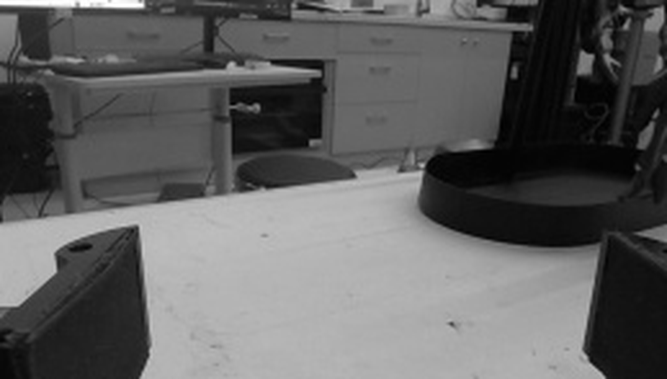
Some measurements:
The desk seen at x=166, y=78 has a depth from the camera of 1.45 m.
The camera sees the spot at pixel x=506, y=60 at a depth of 3.51 m.
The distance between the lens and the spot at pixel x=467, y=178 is 0.53 m.
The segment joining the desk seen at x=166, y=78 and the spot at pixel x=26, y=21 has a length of 0.51 m.
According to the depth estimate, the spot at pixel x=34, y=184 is 2.38 m from the camera.
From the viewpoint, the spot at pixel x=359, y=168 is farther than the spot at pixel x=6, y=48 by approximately 0.51 m.
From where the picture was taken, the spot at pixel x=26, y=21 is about 1.61 m away.
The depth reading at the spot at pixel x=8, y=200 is 2.35 m.
